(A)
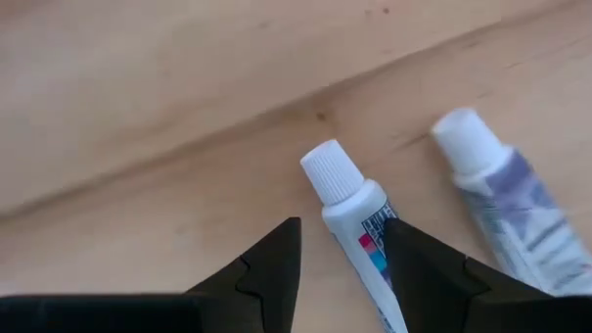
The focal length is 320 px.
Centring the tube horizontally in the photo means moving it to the left.
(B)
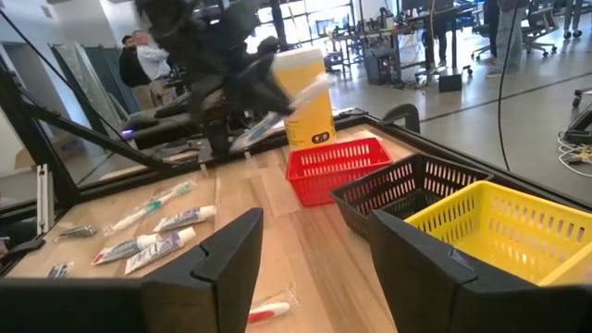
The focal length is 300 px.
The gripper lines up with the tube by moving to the left.
